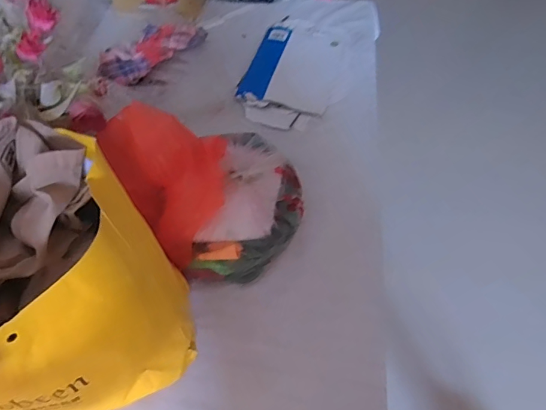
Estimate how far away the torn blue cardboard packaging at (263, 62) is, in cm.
104.4
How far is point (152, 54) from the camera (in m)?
1.012
